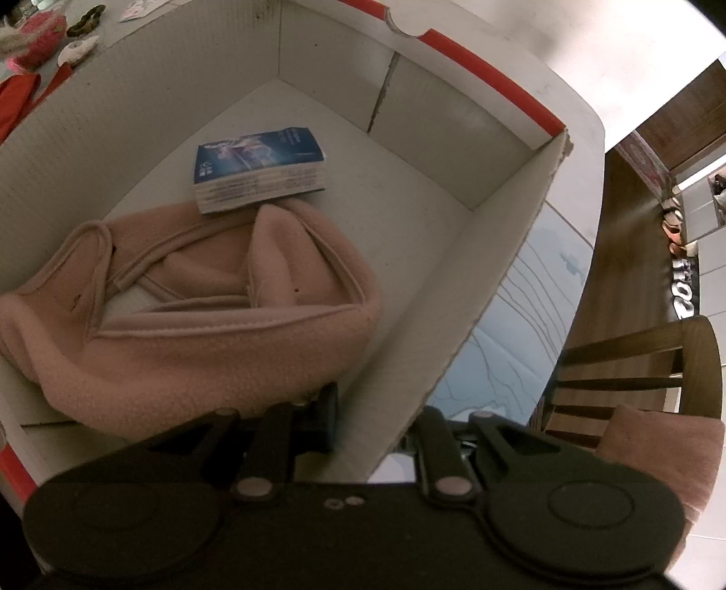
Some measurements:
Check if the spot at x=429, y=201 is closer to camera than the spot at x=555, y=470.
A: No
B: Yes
A
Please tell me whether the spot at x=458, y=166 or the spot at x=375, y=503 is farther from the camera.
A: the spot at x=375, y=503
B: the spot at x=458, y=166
B
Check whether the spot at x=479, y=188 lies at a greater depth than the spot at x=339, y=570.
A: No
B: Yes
B
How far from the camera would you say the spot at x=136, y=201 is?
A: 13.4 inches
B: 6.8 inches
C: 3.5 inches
B
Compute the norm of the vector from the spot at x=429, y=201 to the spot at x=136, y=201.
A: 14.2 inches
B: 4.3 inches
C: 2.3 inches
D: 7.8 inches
D
